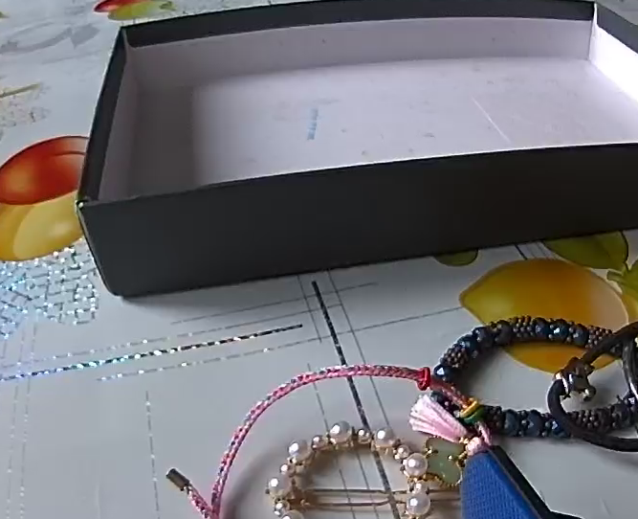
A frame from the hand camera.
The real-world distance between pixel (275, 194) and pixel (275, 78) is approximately 0.159 m.
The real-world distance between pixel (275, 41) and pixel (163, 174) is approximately 0.114 m.
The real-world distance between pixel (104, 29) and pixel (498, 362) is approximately 0.382 m.
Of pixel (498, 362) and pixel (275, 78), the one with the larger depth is pixel (275, 78).
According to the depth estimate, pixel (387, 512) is 0.136 m from the camera.
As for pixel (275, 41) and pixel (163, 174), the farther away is pixel (275, 41).
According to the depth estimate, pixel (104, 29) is 0.408 m from the camera.
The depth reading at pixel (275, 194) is 0.174 m.
